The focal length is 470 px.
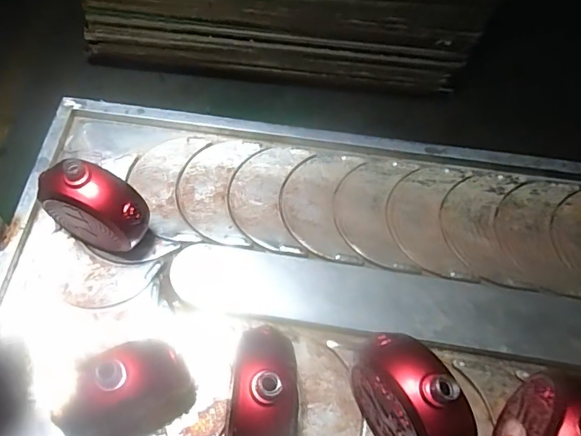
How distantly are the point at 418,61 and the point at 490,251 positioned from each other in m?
1.028

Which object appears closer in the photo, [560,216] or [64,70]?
[560,216]

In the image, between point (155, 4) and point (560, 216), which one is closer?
point (560, 216)

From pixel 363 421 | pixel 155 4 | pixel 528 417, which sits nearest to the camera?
pixel 528 417

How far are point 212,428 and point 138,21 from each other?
133.2cm

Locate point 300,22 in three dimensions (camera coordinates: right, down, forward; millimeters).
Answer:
(19, -594, 1473)

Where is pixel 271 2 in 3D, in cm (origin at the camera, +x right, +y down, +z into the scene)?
(-6.5, -63.8, 142.0)

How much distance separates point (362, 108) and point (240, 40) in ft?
1.616

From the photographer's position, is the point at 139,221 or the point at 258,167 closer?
the point at 139,221

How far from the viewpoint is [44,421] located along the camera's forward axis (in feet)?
1.733

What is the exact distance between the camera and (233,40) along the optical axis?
1.525m

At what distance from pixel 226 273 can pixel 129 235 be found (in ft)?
0.453

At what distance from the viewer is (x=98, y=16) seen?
143.5 cm

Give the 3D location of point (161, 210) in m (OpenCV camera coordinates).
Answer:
(-0.190, -0.011, 0.669)

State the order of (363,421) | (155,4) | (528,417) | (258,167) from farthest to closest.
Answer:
1. (155,4)
2. (258,167)
3. (363,421)
4. (528,417)

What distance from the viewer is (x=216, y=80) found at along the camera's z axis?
1.683m

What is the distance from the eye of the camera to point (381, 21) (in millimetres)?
1468

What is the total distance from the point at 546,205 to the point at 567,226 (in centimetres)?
3.9

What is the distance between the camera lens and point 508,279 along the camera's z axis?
0.683 m

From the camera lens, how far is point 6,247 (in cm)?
58.8

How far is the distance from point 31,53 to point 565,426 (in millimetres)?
1704

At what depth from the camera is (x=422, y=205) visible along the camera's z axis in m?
0.729

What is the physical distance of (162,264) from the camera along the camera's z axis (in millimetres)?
625
